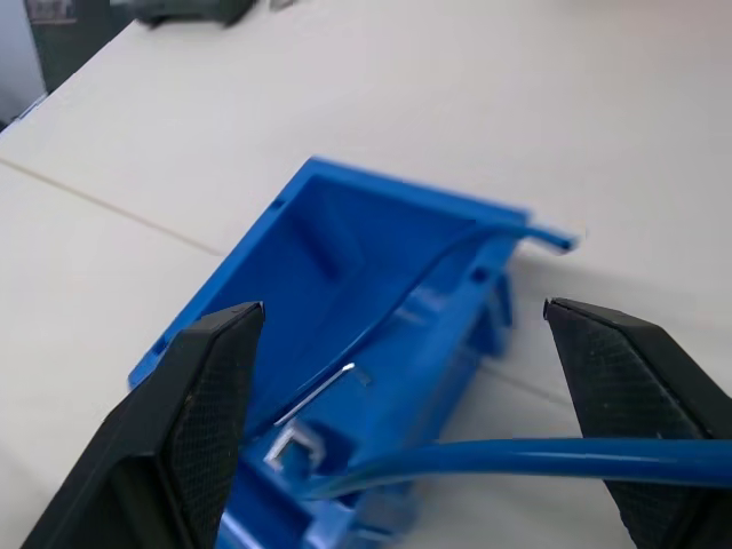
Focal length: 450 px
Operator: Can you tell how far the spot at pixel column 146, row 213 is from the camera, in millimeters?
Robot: 401 mm
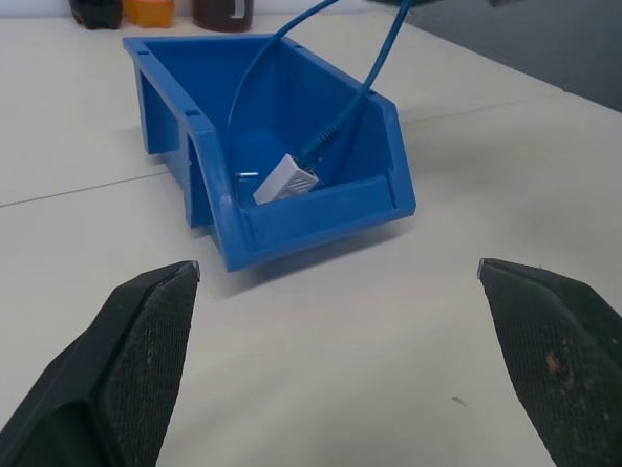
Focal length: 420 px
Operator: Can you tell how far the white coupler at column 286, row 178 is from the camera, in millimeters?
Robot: 252 mm
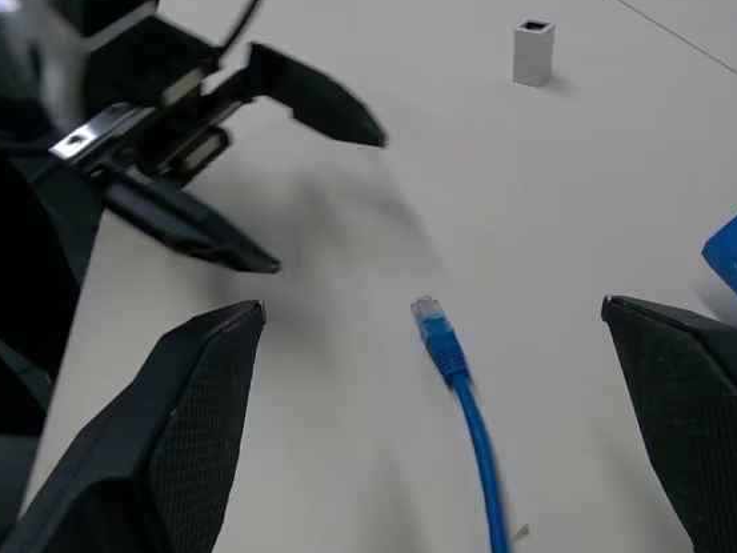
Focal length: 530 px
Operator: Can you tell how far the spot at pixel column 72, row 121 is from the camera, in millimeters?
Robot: 203 mm
